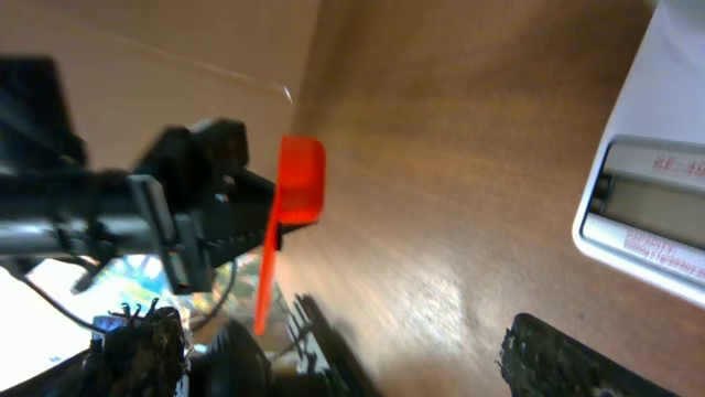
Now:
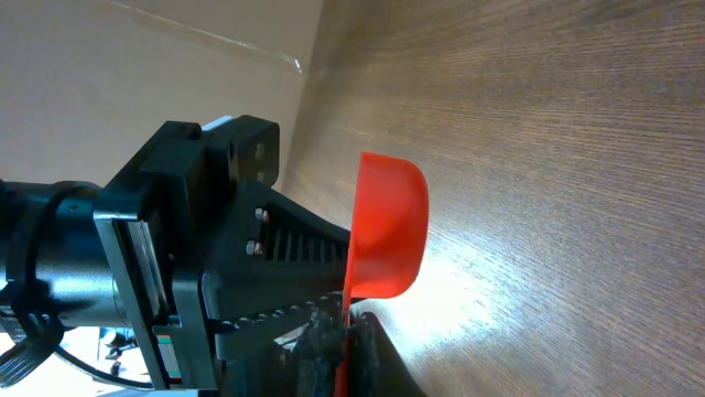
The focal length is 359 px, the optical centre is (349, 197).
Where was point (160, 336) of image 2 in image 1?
moved
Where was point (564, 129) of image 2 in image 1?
[494, 178]
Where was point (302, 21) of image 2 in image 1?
[293, 54]
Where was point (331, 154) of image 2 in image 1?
hidden
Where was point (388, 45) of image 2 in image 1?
[365, 87]
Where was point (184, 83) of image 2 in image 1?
[181, 110]
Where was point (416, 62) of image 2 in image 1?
[388, 105]
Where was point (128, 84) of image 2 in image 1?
[128, 111]
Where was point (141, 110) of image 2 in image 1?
[140, 136]
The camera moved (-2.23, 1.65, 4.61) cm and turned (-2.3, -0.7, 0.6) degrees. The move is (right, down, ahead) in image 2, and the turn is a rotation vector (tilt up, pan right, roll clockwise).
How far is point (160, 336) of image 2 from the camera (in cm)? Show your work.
In image 1: it moved, so can't triangulate
Estimated depth ≈ 12.7 cm
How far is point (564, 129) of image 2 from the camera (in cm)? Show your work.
In image 1: (494, 178)
Lens distortion: small
Corrected for the turn = (494, 178) rotated by (2.3, 0.7, -0.6) degrees = (499, 162)
Disparity in x = 499 - 564 = -65 px
Pixels from centre = 499 - 349 = 150 px
Depth = (focal length × move right - pixels from centre × move ahead) / disparity = (359 × (-2.23) - 150 × 4.61) / (-65) = (-800.57 - 691.5) / (-65) = -1492.07 / (-65) = 23.0 cm
